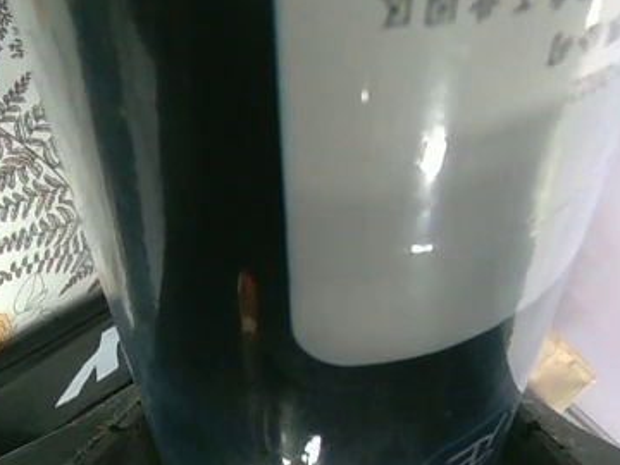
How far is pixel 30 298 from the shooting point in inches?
11.94

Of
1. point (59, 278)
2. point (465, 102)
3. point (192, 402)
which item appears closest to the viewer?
point (465, 102)

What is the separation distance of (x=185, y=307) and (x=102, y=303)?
0.925 feet

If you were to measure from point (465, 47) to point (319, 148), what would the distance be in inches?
0.60

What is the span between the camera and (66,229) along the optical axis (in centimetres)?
29.0

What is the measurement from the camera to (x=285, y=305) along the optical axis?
0.07m

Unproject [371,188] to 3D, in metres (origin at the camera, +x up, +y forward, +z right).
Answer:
(0.004, 0.064, 0.006)

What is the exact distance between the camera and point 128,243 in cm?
7.6

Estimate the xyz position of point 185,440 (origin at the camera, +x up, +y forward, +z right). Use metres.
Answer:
(-0.030, 0.095, -0.018)

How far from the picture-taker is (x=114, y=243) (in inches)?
3.10

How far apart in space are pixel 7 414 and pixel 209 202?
12.35 inches

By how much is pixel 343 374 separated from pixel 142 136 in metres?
0.04

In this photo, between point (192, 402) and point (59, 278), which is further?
point (59, 278)

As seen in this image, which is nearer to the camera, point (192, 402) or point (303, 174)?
point (303, 174)

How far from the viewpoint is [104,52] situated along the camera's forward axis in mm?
63

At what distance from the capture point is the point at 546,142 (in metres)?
0.07

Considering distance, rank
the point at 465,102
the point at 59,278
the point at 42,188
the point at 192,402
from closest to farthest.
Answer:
the point at 465,102, the point at 192,402, the point at 42,188, the point at 59,278

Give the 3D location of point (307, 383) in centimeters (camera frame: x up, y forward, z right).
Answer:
(-1.8, 7.9, 0.0)

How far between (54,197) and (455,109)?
239 mm

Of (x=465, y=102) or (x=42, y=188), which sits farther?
(x=42, y=188)

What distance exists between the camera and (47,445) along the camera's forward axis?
0.10 meters

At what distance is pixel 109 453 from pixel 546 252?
2.59 inches

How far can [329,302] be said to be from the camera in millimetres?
72
